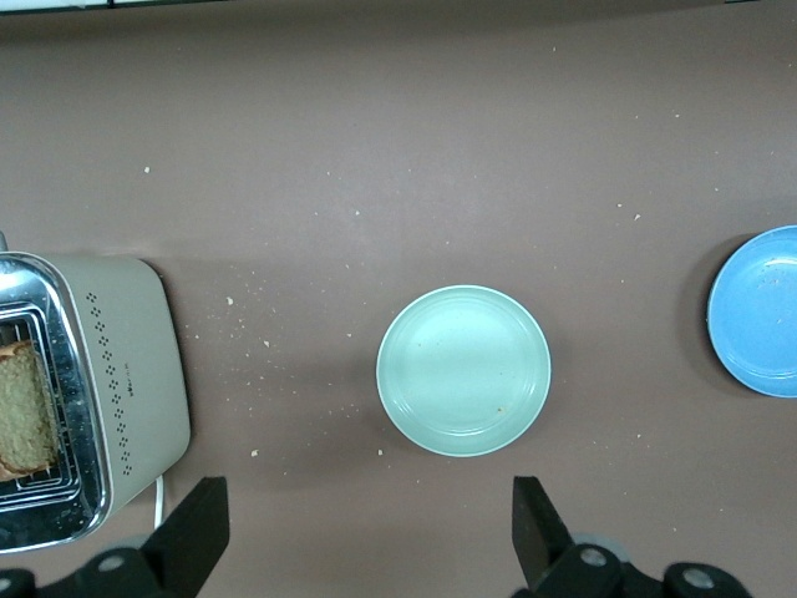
Q1. Which side, left or right, should the arm veer to deliberately nudge the toaster?
a) left b) right
A1. a) left

Q2. Counting pixel columns from the left edge, does the toaster come after the middle column?
a) yes b) no
A2. b) no

